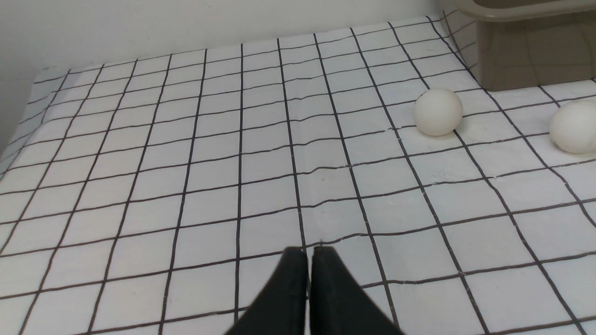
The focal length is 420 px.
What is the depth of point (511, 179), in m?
0.32
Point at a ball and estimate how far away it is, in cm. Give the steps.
Location: (437, 106)
Opposite edges: (438, 89), (438, 135)
Apparent span = 135 - 89 = 46 px
Physical span ≈ 3.8 cm
Depth = focal length · physical span / apparent span = 420 · 3.8 / 46 = 34.7 cm
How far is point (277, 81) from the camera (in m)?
0.47
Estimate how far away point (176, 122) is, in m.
0.43
